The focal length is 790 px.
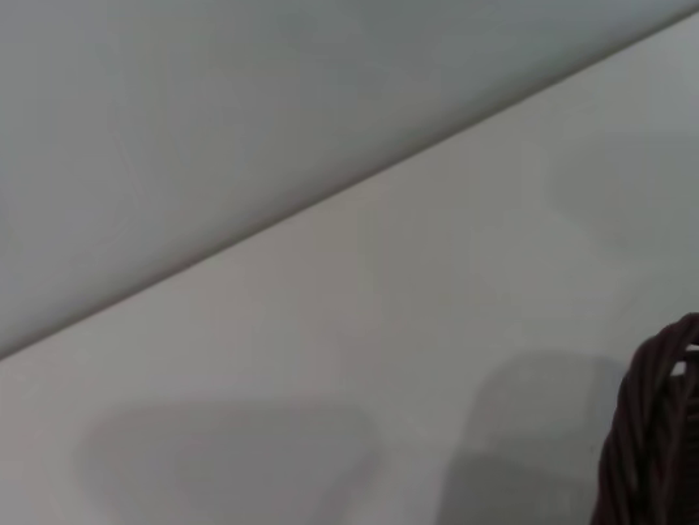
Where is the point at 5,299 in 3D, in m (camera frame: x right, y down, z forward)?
(-0.129, 0.014, 0.301)

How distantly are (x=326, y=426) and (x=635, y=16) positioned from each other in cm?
25.2

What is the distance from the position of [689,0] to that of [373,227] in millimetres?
211

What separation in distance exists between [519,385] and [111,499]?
0.153 metres

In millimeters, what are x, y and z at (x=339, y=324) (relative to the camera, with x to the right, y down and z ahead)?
(-4, 25, 313)

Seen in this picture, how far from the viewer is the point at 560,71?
1.281 feet

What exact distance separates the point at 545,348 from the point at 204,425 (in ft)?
0.436

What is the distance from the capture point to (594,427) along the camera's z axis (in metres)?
0.290

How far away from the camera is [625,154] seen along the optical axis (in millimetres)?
356

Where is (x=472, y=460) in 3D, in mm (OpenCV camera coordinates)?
(44, 71, 285)

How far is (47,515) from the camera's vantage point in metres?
0.276

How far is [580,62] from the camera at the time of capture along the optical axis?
395 mm

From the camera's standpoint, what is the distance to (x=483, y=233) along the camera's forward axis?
13.20 inches

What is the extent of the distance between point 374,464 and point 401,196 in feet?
0.391

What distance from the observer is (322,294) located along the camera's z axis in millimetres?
320

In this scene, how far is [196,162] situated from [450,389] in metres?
0.129

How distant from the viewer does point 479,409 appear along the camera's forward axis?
0.295m

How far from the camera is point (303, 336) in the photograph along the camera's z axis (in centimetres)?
31.1
